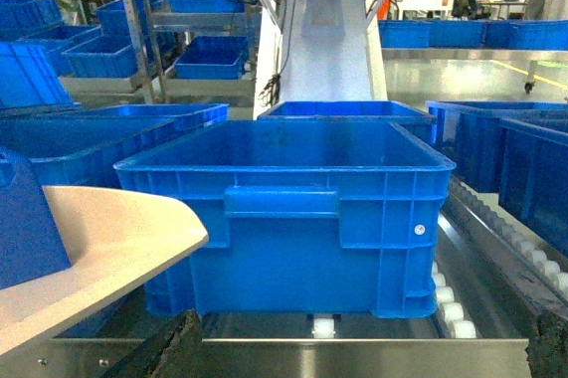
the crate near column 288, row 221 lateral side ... Left.
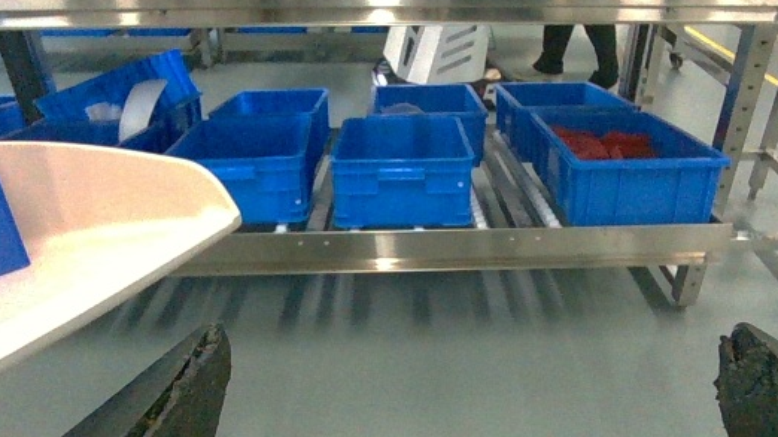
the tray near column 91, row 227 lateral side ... Left.
